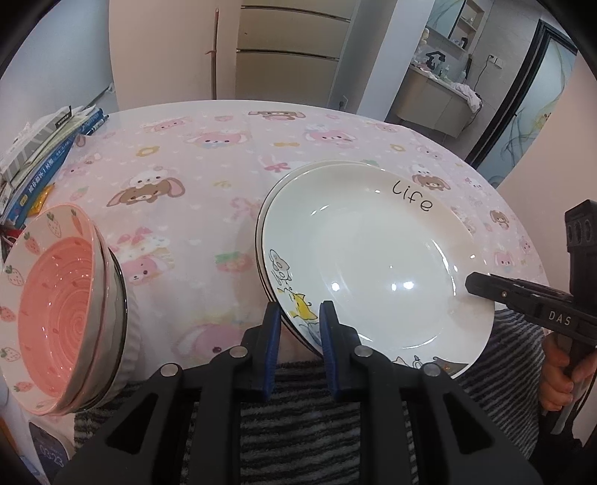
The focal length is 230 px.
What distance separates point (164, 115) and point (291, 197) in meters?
0.33

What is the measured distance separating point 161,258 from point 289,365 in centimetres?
13.7

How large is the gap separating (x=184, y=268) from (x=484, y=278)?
0.832ft

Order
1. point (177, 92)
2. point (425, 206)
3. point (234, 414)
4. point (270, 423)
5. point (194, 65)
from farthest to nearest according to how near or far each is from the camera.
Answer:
point (177, 92)
point (194, 65)
point (425, 206)
point (270, 423)
point (234, 414)

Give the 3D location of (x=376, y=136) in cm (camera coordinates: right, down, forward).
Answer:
(14.8, -20.9, 37.1)

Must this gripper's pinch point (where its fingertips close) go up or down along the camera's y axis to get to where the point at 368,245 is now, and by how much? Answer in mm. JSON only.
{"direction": "up", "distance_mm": 38}

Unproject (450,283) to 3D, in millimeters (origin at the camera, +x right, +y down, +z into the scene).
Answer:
(148, 33, 183)

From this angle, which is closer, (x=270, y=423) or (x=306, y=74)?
(x=270, y=423)

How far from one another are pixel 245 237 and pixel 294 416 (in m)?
0.15

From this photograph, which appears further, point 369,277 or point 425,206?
point 425,206

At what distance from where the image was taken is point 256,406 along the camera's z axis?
11.2 centimetres

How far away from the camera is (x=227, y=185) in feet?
0.76

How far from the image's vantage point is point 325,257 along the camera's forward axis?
7.07 inches

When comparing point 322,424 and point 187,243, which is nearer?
point 322,424

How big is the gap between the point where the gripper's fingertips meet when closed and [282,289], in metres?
0.01

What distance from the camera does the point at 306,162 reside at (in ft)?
0.91

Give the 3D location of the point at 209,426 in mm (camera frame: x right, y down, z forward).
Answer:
(-23, 46, 43)

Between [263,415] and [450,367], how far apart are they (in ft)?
0.42

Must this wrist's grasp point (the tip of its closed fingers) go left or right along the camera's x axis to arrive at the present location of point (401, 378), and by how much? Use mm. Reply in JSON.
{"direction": "right", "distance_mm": 37}

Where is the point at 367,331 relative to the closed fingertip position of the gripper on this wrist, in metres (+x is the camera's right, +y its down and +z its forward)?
(0.050, 0.024, 0.020)

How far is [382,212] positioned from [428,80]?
1530mm

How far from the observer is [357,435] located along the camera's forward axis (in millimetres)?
101

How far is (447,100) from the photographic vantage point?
1.15 meters

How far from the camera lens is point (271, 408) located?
112mm

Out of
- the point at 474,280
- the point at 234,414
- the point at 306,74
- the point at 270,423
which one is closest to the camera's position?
the point at 234,414

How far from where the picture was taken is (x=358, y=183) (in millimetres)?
216

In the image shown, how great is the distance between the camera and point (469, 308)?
15.4cm
